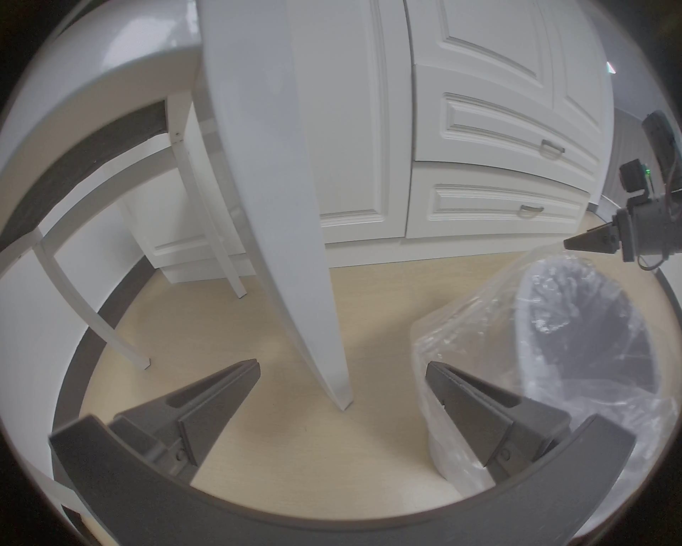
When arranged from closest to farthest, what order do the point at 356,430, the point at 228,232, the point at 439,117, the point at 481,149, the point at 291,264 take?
1. the point at 291,264
2. the point at 356,430
3. the point at 439,117
4. the point at 481,149
5. the point at 228,232

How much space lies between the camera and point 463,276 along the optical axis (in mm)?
427

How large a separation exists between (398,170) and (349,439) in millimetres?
470

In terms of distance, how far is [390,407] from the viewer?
0.239 metres

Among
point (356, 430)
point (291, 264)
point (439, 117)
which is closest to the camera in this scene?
point (291, 264)

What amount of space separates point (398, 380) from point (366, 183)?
0.368 m

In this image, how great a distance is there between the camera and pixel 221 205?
14.13 inches

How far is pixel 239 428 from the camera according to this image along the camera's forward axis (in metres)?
0.220

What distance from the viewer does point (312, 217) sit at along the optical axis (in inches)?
2.40

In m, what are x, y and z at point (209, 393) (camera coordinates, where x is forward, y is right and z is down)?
(0.054, -0.051, 0.047)

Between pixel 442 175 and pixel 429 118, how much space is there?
0.396 feet

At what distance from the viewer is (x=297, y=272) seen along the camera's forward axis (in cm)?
6.8

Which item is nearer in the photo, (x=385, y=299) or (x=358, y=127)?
(x=358, y=127)

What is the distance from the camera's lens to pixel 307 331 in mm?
89

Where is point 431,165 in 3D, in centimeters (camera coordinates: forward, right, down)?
(31.4, 18.3, -21.9)

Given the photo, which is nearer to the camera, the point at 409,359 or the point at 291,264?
the point at 291,264

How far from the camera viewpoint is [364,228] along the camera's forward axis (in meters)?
0.414

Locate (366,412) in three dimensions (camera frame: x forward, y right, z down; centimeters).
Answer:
(23.7, 4.0, 21.1)

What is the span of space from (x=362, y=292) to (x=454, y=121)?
1.339 feet

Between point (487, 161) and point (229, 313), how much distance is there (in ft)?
2.273

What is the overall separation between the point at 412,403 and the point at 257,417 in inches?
9.77

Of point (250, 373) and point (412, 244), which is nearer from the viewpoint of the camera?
point (250, 373)

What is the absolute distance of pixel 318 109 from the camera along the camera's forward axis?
0.251 m
